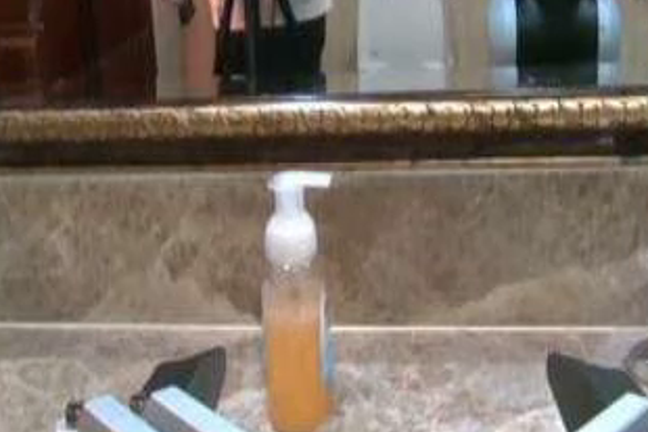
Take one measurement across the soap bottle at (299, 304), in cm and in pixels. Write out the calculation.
True size ≈ 4.8 cm
Opposite edges: (262, 305), (324, 304)
Size in pixels = √((324 - 262)² + (305 - 304)²) = 62 px
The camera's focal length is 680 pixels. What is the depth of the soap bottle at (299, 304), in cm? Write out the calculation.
Distance from the camera = focal length × true size / size in pixels = 680 × 4.8 / 62 = 52.6 cm
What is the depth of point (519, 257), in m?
0.608
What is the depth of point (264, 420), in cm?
53.4
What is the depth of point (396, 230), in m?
0.616
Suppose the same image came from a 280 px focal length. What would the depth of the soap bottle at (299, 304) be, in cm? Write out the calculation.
Distance from the camera = focal length × true size / size in pixels = 280 × 4.8 / 62 = 21.7 cm
